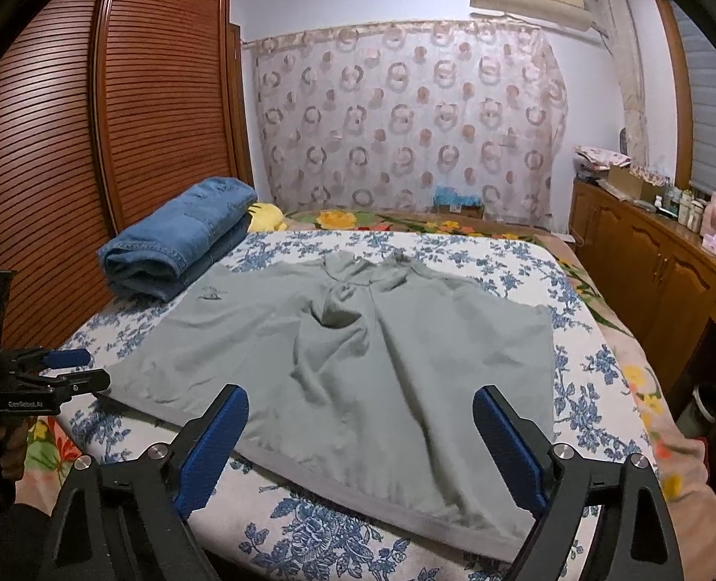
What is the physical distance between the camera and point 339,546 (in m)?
0.123

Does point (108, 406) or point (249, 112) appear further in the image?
point (249, 112)

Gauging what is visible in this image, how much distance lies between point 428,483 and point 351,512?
5.0 centimetres

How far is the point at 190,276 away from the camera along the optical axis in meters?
0.406

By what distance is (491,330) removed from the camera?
27.6 cm

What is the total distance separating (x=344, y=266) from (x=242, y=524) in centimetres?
32.7

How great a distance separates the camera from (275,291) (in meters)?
0.372

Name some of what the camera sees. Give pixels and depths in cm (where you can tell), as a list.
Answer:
- slatted wooden wardrobe (69, 144)
- yellow plush (265, 215): 128.2 cm
- wooden cabinet (657, 266)

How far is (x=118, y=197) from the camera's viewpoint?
725 mm

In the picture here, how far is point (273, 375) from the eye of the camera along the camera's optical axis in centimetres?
24.8

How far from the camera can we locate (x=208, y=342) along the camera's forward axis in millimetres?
290

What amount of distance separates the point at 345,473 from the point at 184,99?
4.411ft

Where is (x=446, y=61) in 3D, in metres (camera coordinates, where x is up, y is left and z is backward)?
(1.555, -0.583, -1.578)

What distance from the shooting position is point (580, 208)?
163.6cm

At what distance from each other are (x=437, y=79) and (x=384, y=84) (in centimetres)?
36.1

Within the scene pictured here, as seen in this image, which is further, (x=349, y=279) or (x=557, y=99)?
(x=557, y=99)

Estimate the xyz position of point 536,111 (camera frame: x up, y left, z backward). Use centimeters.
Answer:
(122.7, -118.6, -154.6)
